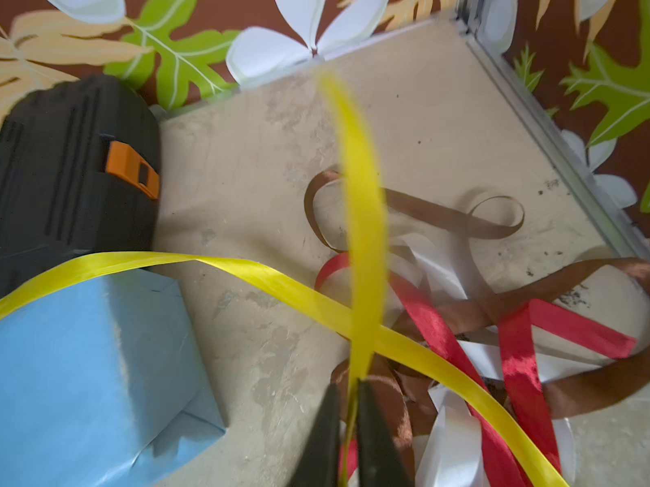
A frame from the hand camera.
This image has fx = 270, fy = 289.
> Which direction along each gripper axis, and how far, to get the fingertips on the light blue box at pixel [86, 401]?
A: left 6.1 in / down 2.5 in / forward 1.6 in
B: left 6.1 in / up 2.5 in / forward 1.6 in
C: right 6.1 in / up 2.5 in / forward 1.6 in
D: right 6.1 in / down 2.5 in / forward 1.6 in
A
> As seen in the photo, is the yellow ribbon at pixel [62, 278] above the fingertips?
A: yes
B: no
A
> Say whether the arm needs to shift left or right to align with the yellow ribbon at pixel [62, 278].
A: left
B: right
A
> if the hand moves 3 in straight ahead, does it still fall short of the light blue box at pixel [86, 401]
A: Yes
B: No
B
